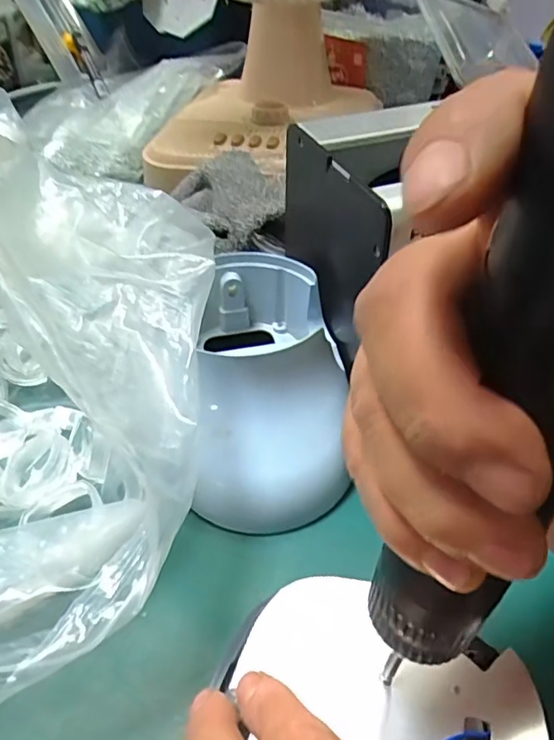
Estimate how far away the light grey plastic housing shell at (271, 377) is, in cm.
32.9
